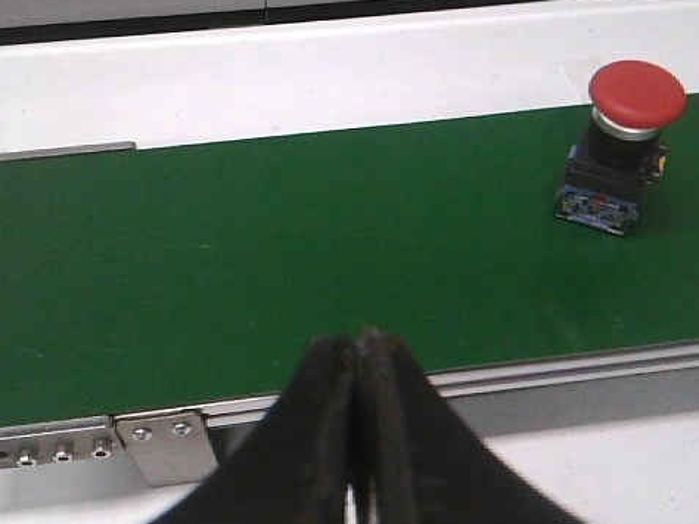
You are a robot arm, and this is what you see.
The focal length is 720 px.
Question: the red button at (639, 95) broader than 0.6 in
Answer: Yes

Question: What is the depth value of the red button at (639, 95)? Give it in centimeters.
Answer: It's roughly 30.0 cm from the lens.

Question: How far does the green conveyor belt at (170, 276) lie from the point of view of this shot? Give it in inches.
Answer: The green conveyor belt at (170, 276) sits about 12.9 in away.

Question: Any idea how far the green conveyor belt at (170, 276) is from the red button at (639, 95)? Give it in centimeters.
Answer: It's about 21.7 cm.

